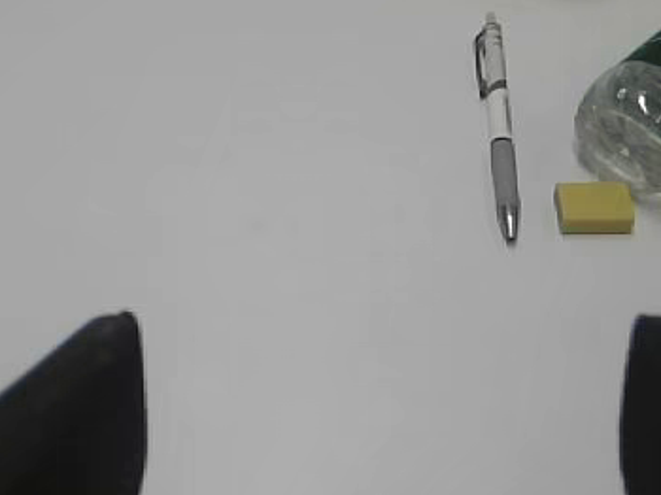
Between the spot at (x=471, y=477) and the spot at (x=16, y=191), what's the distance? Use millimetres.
about 243mm
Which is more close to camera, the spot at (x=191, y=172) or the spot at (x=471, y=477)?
the spot at (x=471, y=477)
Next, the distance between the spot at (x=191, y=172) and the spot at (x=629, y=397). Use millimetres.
about 347mm
